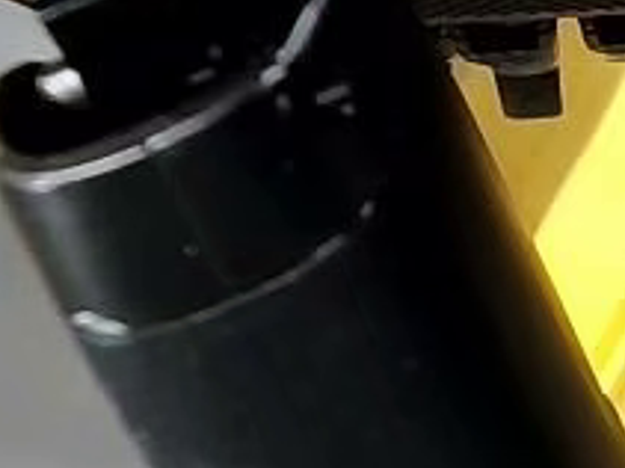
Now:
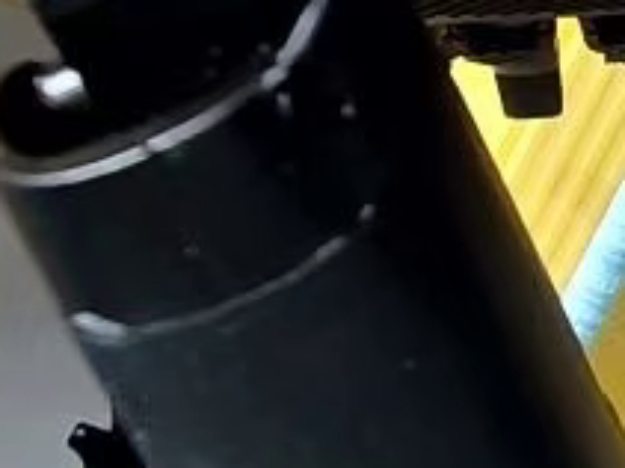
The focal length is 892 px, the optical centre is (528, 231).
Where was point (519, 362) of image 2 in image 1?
on the gripper
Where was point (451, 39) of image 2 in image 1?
on the gripper
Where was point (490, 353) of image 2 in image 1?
on the gripper
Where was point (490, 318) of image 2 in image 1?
on the gripper
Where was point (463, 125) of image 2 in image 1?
on the gripper
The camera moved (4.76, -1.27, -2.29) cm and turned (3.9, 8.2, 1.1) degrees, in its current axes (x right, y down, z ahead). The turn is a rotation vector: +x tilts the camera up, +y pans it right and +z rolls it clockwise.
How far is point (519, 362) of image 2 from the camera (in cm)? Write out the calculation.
In image 1: it moves with the camera, so can't triangulate
Depth ≈ 6.8 cm
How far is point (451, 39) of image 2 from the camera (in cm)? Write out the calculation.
In image 1: it moves with the camera, so can't triangulate
Depth ≈ 11.4 cm
